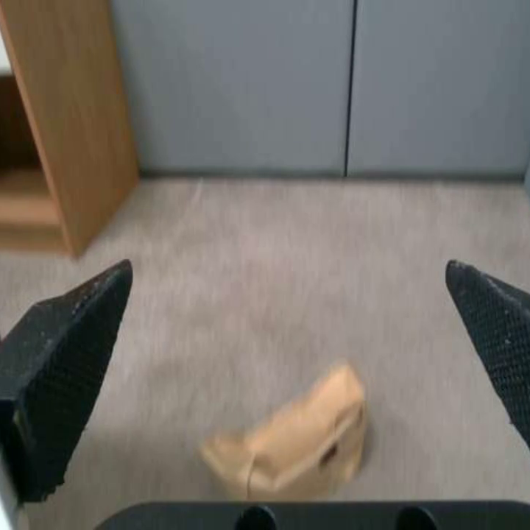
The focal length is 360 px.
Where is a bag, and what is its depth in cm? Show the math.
Position in the image: (299, 446)
Opposite edges: (226, 490), (367, 410)
Apparent size = sqrt((367 - 226)^2 + (490 - 410)^2) = 162 px
Physical size ≈ 15.1 cm
Depth = focal length * physical size / apparent size = 360 * 15.1 / 162 = 33.6 cm
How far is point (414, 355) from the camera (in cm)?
47.7
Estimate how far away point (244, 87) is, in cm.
85.0
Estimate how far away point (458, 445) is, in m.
0.389
